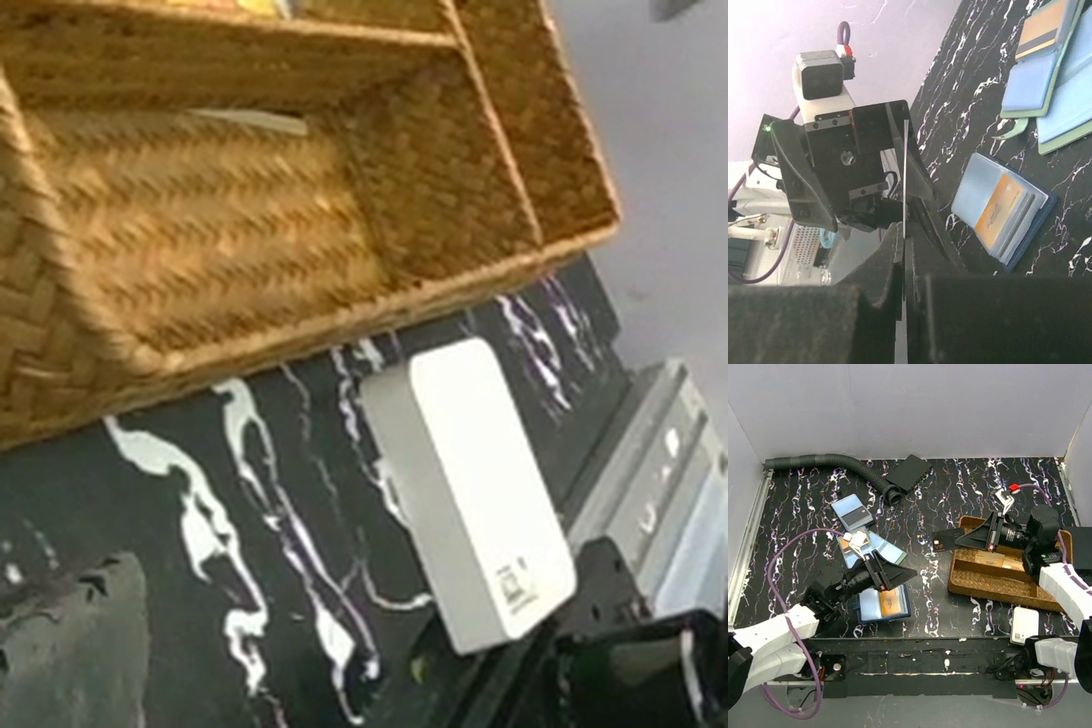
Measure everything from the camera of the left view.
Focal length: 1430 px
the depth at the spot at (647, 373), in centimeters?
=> 77.2cm
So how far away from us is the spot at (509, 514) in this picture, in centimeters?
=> 51.1cm
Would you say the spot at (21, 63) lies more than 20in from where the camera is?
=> nope
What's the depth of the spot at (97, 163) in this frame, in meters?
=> 0.419m
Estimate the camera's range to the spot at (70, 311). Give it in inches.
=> 11.7in
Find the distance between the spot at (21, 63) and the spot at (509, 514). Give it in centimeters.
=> 23.7cm
